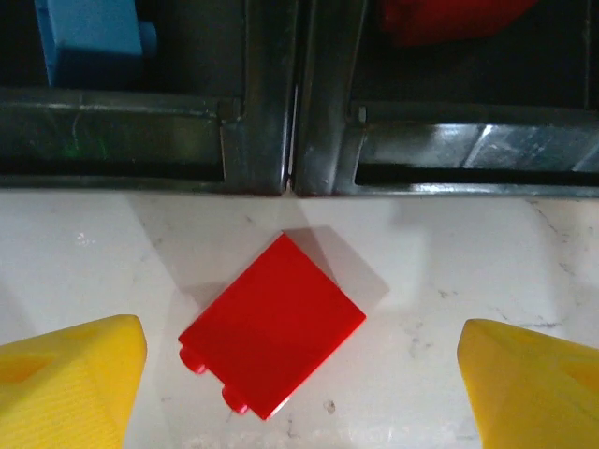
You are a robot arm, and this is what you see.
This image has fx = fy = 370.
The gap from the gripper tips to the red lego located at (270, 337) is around 8 mm.
